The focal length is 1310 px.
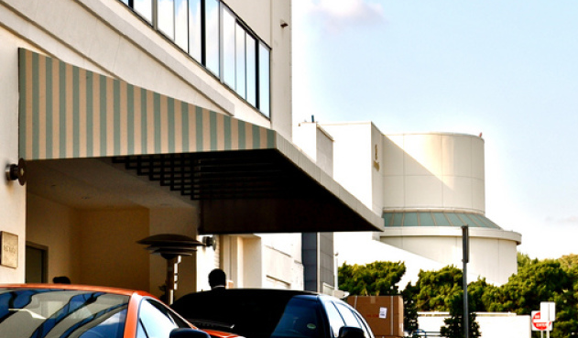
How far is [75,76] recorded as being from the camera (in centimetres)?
1643

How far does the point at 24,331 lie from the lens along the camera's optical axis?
25.0 feet

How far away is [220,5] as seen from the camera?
26964 millimetres

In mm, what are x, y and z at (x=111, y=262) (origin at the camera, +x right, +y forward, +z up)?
(-3717, 27314, -1957)

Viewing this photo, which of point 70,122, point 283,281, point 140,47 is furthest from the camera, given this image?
point 283,281

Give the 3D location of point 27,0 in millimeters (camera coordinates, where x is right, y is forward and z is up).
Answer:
(-3324, 16543, 2145)

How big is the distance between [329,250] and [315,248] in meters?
2.67

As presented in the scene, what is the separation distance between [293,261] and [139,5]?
50.2ft

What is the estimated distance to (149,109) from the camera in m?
16.0

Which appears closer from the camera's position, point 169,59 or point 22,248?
point 22,248

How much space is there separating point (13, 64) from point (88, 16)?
2389mm

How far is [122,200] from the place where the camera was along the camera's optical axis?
82.1ft

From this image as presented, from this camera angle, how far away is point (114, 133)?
16.2 metres

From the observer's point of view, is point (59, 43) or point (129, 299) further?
point (59, 43)

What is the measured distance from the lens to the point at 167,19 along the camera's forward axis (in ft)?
76.7

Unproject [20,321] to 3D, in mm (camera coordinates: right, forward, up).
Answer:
(-1600, 7737, -908)

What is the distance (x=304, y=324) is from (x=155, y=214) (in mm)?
12962

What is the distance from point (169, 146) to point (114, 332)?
8176 millimetres

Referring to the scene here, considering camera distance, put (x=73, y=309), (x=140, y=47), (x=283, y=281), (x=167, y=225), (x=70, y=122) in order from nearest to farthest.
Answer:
(x=73, y=309) → (x=70, y=122) → (x=140, y=47) → (x=167, y=225) → (x=283, y=281)

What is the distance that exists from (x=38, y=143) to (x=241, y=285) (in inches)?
541

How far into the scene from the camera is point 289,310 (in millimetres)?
12991

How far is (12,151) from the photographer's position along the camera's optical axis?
16.3 metres

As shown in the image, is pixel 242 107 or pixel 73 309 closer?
pixel 73 309
